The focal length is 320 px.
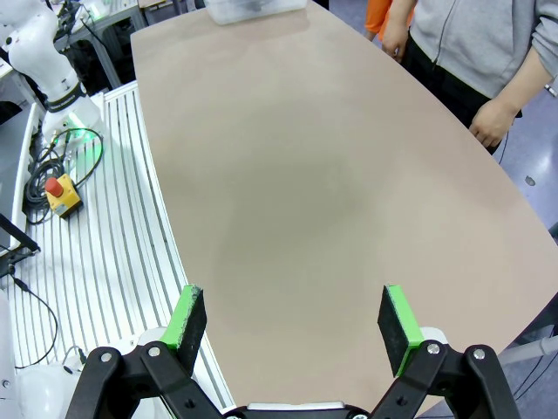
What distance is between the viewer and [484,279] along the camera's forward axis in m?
0.408

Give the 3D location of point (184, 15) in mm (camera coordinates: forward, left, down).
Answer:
(864, 320, -689)

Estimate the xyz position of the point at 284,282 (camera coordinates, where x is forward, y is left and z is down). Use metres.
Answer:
(0.427, -0.007, 0.085)

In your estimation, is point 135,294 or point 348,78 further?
point 348,78

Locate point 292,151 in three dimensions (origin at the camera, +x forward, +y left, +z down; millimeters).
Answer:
(538, -22, -120)

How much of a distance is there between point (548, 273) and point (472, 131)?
367mm

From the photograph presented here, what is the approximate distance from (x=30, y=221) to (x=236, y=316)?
697mm

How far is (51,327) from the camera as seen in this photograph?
53.8 cm

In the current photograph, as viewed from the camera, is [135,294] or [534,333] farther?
[534,333]

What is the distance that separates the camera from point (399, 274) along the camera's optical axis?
0.423 meters

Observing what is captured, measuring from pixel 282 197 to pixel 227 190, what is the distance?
0.089m

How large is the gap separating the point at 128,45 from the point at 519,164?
2.874m

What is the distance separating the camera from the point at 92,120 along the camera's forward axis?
804mm

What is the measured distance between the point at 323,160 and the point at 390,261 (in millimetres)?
204

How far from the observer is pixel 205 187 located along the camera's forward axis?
1.674 ft

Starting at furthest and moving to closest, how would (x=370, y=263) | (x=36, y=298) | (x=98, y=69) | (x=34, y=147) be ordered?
(x=98, y=69)
(x=34, y=147)
(x=36, y=298)
(x=370, y=263)

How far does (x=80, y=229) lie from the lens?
0.657 metres

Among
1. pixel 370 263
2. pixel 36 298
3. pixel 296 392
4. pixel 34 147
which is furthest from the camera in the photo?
pixel 34 147

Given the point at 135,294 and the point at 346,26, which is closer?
the point at 135,294

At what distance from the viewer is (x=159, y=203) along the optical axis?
2.229 feet

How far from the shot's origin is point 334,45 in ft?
2.334

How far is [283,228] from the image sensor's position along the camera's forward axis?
0.467 m

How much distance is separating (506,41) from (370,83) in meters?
0.339
